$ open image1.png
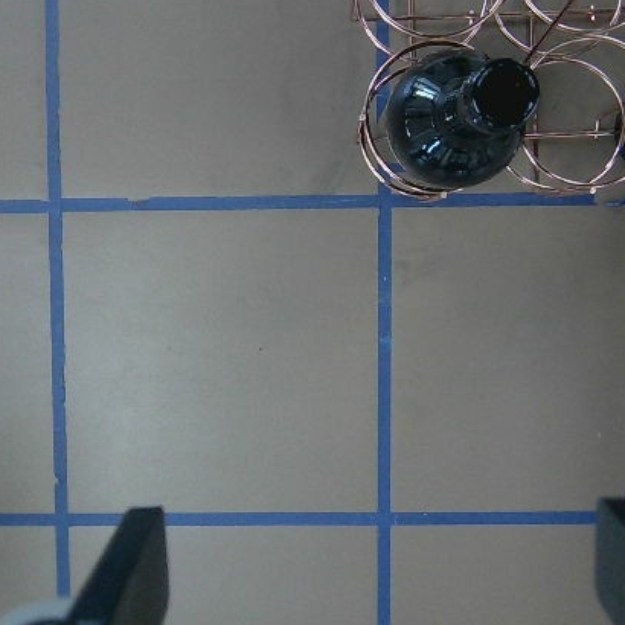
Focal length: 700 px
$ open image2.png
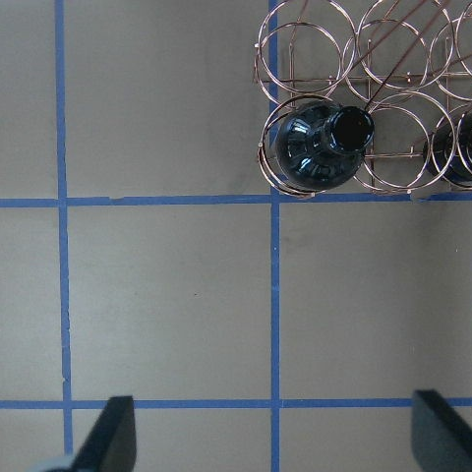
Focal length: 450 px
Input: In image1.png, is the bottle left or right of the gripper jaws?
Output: right
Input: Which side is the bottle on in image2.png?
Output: right
